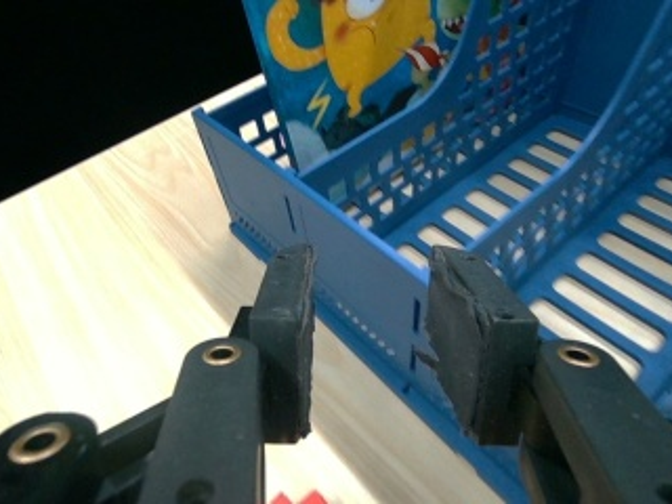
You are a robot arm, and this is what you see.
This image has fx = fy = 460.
The extra depth of pixel x=179, y=211 over pixel x=341, y=418 is 11.3 centimeters.
Pixel x=47, y=353 appears at a camera distance of 27.1 centimeters.
Between pixel x=43, y=223 and pixel x=3, y=353, the more distant from the lens is pixel x=43, y=223.
A straight line from pixel x=43, y=223 to pixel x=47, y=353 would be 12.6 centimeters long.
